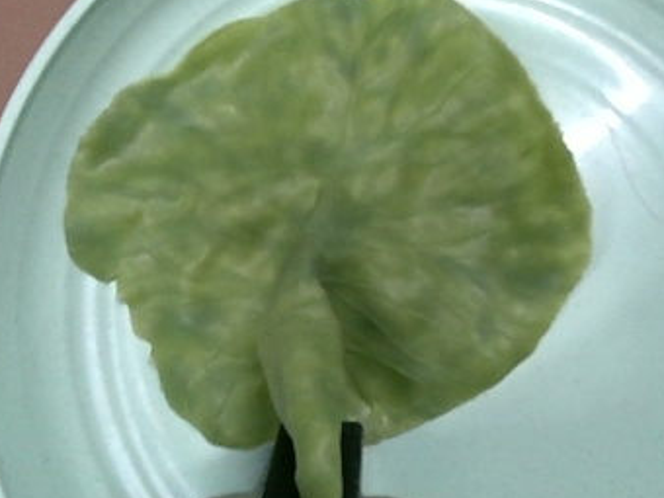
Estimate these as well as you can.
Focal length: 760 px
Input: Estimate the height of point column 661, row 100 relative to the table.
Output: 0.0 in
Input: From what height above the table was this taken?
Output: 6.7 in
